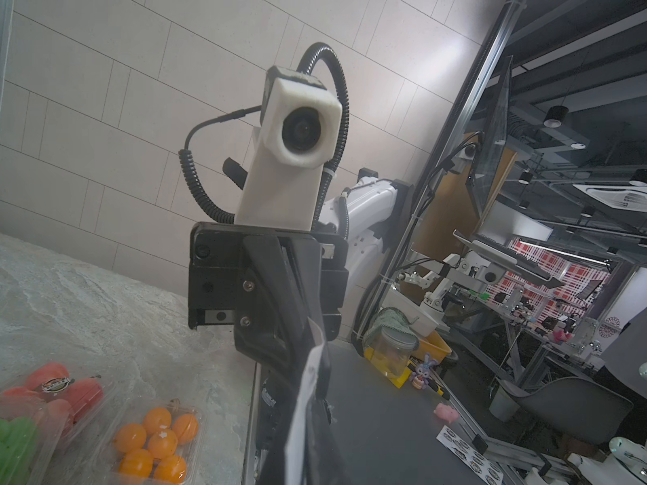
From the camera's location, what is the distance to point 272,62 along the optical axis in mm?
609

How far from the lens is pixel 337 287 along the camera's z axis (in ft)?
0.633

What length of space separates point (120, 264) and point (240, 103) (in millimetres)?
485

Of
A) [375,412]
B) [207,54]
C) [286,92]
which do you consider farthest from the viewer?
[207,54]

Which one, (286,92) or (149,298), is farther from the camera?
(149,298)

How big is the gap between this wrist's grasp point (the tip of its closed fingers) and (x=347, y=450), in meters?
0.421

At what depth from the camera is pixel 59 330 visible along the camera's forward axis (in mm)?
391

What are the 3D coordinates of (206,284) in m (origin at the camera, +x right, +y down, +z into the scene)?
(-0.069, 0.024, 0.154)

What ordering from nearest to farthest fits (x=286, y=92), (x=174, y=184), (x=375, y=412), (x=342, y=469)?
(x=342, y=469) → (x=286, y=92) → (x=375, y=412) → (x=174, y=184)

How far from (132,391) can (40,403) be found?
153mm

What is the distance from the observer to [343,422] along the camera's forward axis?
478 millimetres

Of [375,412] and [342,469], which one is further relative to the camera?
[375,412]

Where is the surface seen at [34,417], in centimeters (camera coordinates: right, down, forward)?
(-25.2, 14.2, 21.0)

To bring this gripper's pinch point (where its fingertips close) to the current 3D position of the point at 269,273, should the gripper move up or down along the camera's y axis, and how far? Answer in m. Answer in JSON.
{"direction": "up", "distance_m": 0.041}

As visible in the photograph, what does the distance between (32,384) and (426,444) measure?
2.029 ft

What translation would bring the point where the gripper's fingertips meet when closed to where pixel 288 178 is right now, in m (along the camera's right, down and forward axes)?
(-0.012, -0.086, 0.052)

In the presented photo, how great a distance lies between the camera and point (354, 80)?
25.33 inches

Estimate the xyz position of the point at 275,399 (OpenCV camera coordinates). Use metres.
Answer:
(-0.082, 0.247, 0.440)

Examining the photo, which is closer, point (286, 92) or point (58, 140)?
point (286, 92)

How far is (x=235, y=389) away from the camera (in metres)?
0.448

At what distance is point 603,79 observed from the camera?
7.665ft

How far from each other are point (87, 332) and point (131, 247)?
28.8cm

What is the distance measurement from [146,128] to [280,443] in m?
0.723

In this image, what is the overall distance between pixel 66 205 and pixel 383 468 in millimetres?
849

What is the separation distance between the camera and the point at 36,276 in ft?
1.564

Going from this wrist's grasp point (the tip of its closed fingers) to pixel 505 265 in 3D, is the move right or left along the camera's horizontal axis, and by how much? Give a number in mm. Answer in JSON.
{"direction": "right", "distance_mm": 384}

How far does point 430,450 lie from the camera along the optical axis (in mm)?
515
